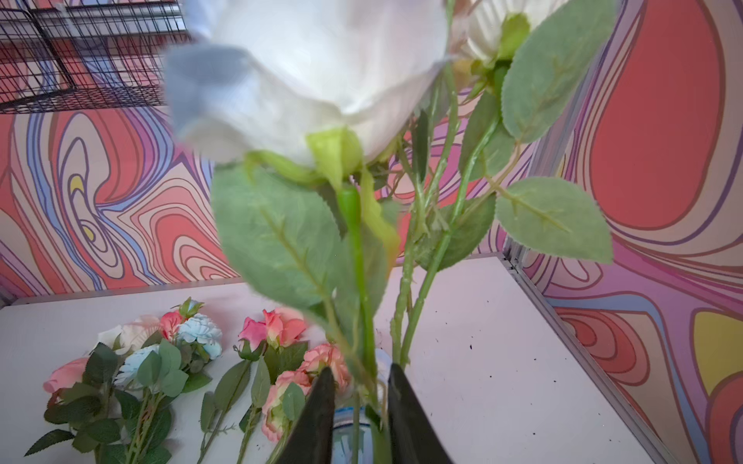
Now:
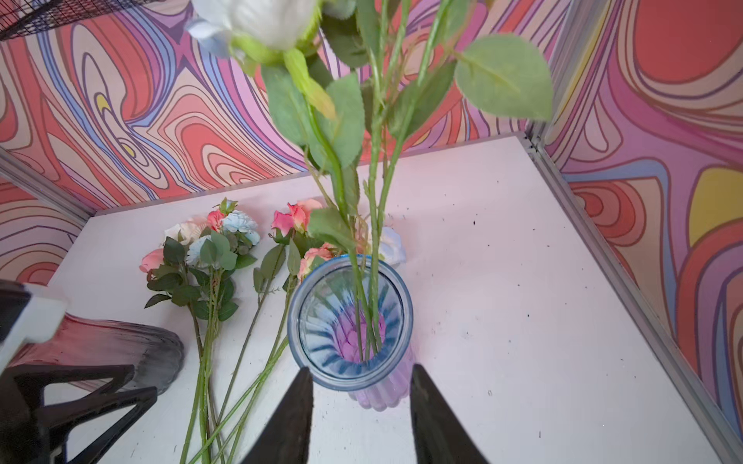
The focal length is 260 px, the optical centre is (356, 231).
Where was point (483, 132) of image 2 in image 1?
hidden
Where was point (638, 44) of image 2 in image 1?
[596, 194]
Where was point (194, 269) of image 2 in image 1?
[122, 392]
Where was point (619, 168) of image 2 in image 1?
[605, 299]
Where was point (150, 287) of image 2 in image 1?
[48, 417]
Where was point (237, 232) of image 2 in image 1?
[194, 342]
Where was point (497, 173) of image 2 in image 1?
[486, 291]
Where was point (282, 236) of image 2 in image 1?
[250, 350]
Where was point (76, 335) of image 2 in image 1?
out of view
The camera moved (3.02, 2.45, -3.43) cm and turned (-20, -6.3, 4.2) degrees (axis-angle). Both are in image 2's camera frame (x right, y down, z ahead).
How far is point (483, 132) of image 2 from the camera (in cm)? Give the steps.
In image 1: hidden, so can't triangulate
Estimated depth ≈ 60.5 cm
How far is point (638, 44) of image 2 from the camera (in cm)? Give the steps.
In image 1: (596, 194)
Lens distortion: small, but non-square pixels can throw off triangulation
Estimated depth ≈ 36.2 cm
